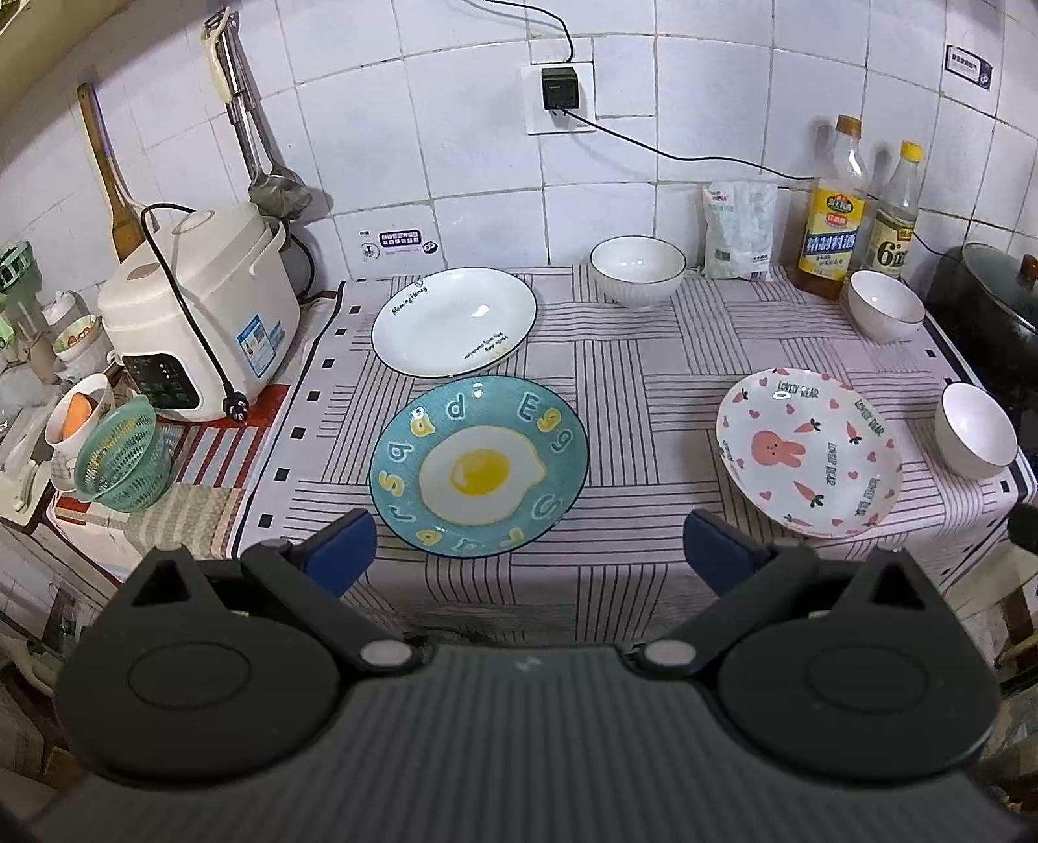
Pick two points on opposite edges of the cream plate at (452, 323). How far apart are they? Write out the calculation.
Actual size ~ 20.3 cm
Edges: (372, 338), (536, 306)
Size in the image = sqrt((536 - 372)**2 + (338 - 306)**2) = 167 px
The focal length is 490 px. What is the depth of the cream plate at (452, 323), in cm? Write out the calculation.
Depth = focal length * actual size / size in the image = 490 * 20.3 / 167 = 59.6 cm
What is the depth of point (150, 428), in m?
0.46
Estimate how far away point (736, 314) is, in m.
0.58
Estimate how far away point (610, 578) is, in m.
0.38
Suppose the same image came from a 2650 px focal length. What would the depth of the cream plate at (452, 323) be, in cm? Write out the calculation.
Depth = focal length * actual size / size in the image = 2650 * 20.3 / 167 = 322.1 cm
